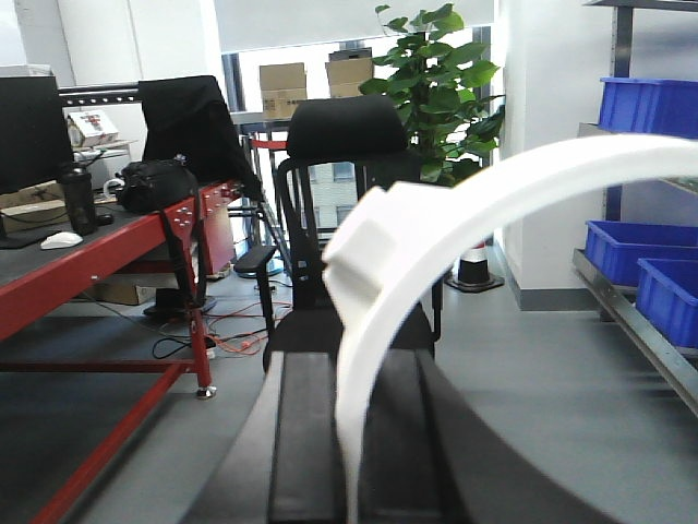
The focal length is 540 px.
The estimated depth of the surface at (377, 140) from the camera is 1.8 m.
Out of the surface at (507, 49) and the surface at (416, 341), the one further from the camera is the surface at (507, 49).
The distance from the camera to the surface at (464, 115) comes out to 2.7 m.
The depth of the surface at (480, 147) is 2.7 m.
Along the camera's viewing axis, the surface at (503, 71) is 2.7 m out.
The surface at (37, 492) is at a depth of 1.7 m.
The distance from the surface at (507, 49) to the surface at (480, 147) is 0.5 m.
From the surface at (464, 115) to the surface at (37, 492) it is 2.3 m.
